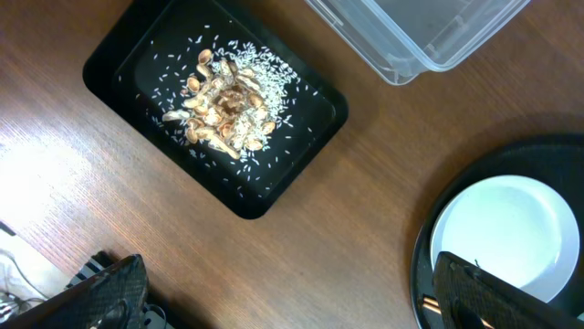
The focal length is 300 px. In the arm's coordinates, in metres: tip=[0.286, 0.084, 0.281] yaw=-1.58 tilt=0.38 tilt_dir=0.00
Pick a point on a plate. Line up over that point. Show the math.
Plate: at (505, 227)
Where the gripper would land: (292, 174)
Gap right in the image ~ 0.279 m
Gap up in the image ~ -0.065 m
Image right, in the arm's axes = (cos(yaw), sin(yaw)) = (cos(-1.58), sin(-1.58)) = (-0.009, -1.000)
Image up, in the arm's axes = (-sin(yaw), cos(yaw)) = (1.000, -0.009)
Move = gap right * image right + gap up * image up = 0.279 * (-0.009, -1.000) + (-0.065) * (1.000, -0.009) = (-0.068, -0.278) m
Goal = tip + move = (0.286, 0.084) + (-0.068, -0.278) = (0.218, -0.194) m
Length of the move = sqrt((-0.068)**2 + (-0.278)**2) = 0.286 m
Lined up already (within 0.02 m)? 0.286 >= 0.02, so no
